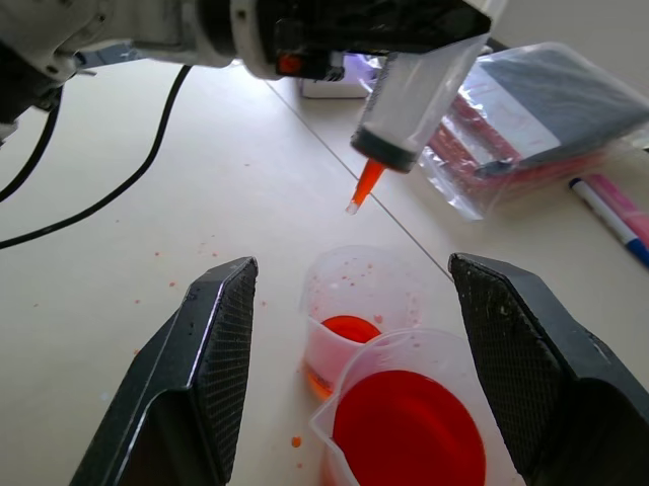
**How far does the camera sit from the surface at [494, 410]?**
0.079 metres.

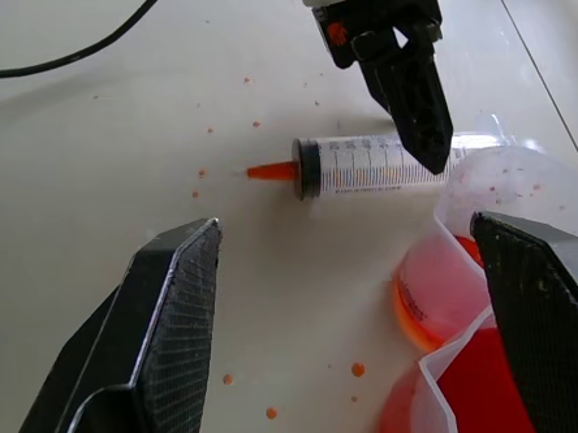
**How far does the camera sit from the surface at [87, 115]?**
0.310 metres.

